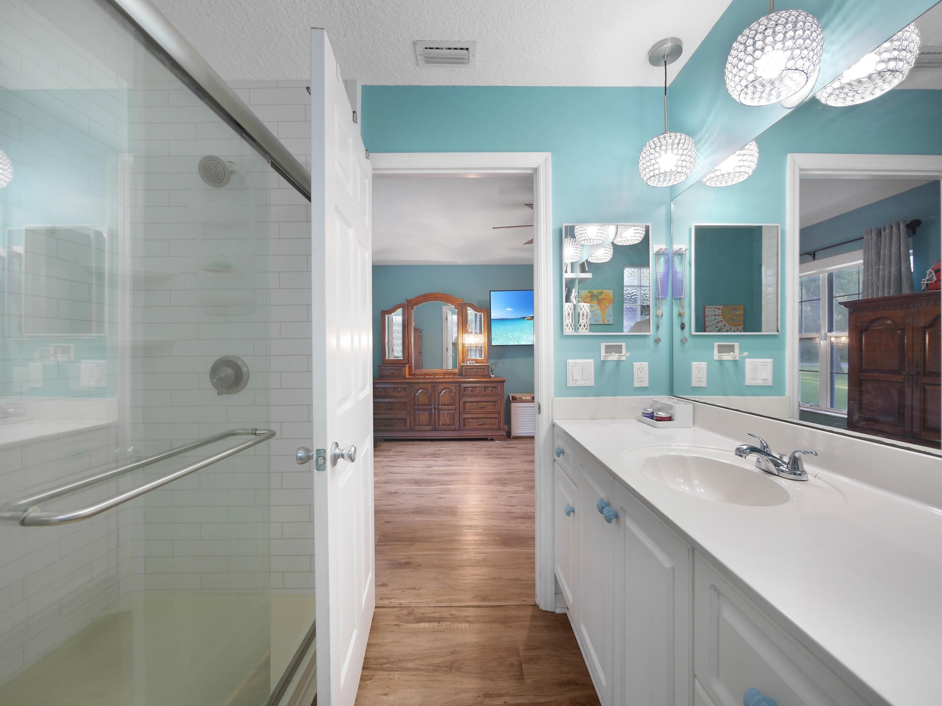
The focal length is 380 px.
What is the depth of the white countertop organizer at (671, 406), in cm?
167.0
